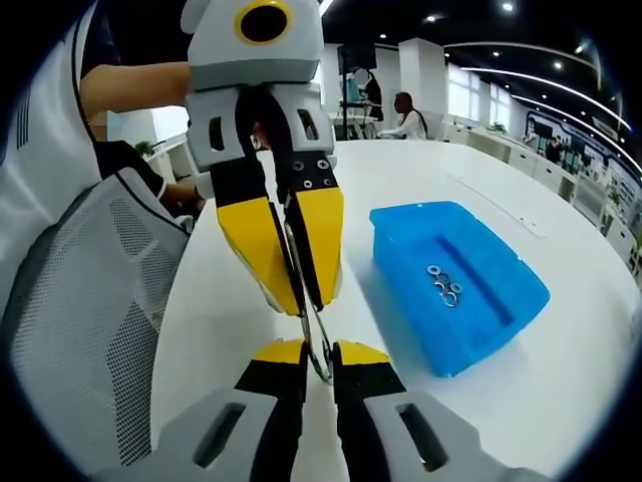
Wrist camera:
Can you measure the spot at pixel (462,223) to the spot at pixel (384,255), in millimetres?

114

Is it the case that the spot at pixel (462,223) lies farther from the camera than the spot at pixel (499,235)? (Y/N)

N

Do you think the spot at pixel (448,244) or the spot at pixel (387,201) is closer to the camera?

spot at pixel (448,244)

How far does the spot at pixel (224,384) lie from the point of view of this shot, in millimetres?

125

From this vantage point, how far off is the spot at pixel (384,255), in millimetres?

199

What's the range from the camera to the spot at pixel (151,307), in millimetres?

201

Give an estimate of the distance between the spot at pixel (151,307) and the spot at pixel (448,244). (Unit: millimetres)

392

